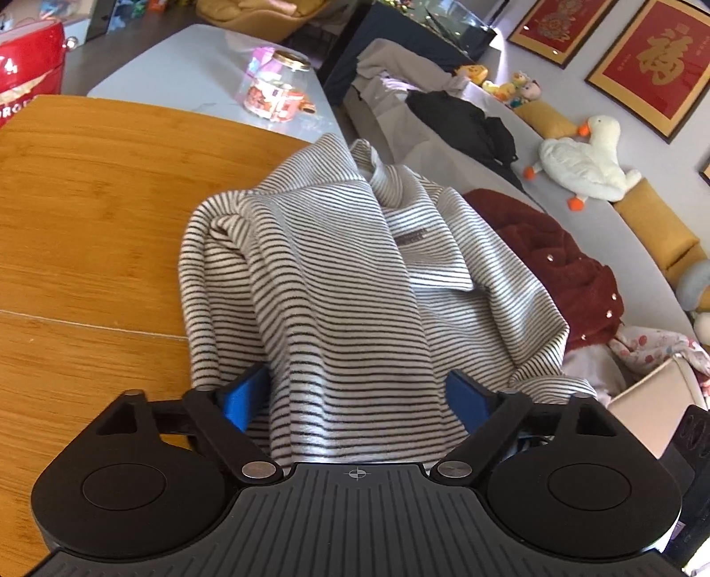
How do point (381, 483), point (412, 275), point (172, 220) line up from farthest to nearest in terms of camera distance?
point (412, 275) → point (172, 220) → point (381, 483)

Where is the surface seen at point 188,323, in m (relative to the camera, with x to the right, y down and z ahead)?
(-0.076, 0.014, 0.137)

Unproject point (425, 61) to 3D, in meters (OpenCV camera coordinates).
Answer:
(0.492, -1.624, 1.885)

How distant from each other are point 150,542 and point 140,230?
0.189 m

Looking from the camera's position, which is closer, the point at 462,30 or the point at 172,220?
the point at 172,220

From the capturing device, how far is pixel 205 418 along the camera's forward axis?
0.255 ft

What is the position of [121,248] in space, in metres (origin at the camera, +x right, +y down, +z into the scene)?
(-0.138, -0.026, 0.159)

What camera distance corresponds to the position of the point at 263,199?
171mm

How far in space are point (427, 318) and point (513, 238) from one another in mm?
640

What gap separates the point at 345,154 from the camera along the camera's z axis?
0.281 m

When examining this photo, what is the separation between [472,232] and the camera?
0.279 m

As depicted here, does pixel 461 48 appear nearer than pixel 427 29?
No

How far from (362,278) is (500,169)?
1.348 meters

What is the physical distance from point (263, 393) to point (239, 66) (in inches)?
40.06

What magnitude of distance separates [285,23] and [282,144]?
2.069 m

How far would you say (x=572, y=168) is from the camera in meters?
1.177

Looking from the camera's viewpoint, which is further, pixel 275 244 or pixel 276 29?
pixel 276 29

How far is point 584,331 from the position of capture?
607mm

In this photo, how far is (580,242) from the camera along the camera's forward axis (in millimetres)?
1171

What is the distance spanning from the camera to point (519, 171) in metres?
1.458

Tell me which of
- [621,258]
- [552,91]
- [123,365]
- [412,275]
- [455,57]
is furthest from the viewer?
[455,57]

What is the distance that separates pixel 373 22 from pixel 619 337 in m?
2.295

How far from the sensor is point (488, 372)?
0.240 meters
